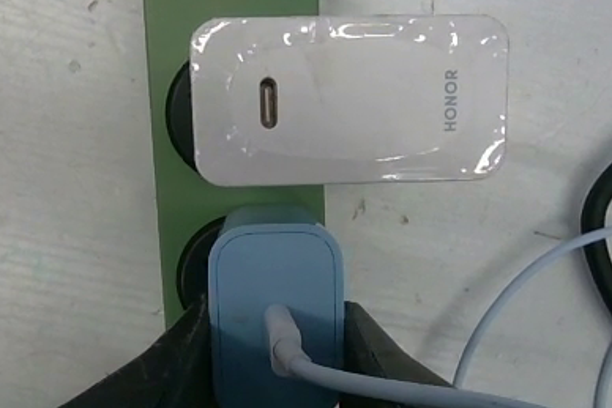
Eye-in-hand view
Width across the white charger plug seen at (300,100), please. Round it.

1 inch.

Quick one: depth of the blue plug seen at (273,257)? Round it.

5 inches.

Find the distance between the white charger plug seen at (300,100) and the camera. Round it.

4 inches.

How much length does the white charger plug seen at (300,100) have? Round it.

2 inches.

